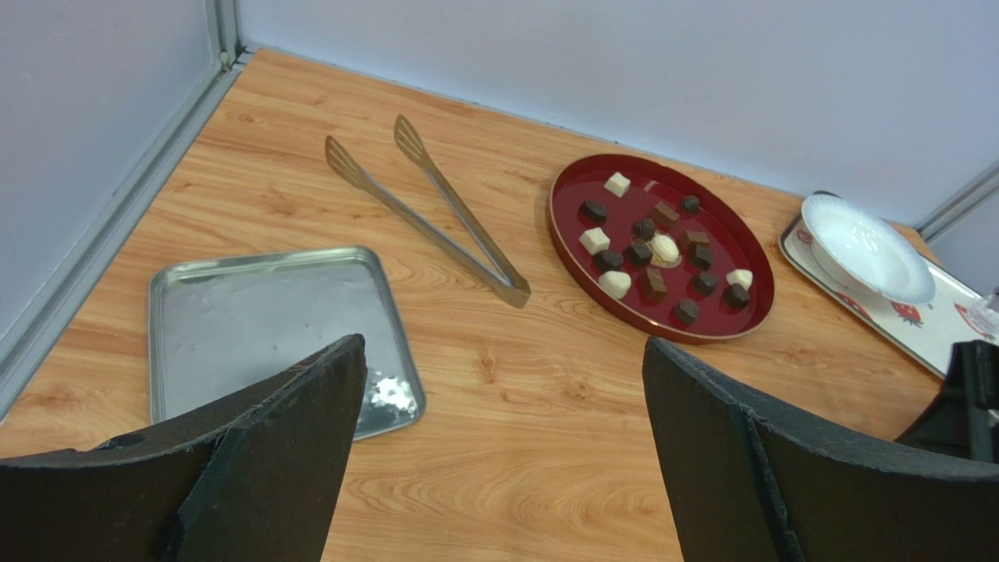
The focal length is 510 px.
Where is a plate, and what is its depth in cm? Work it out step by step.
Pixel: (564, 225)
Opposite edges: (555, 178), (761, 322)
Apparent span = √((761 - 555)² + (322 - 178)²) = 251 px
Physical span ≈ 30.0 cm
Depth = focal length × physical span / apparent span = 510 × 30.0 / 251 = 61.0 cm
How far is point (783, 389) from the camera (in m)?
0.550
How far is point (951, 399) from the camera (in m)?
0.393
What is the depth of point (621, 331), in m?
0.535
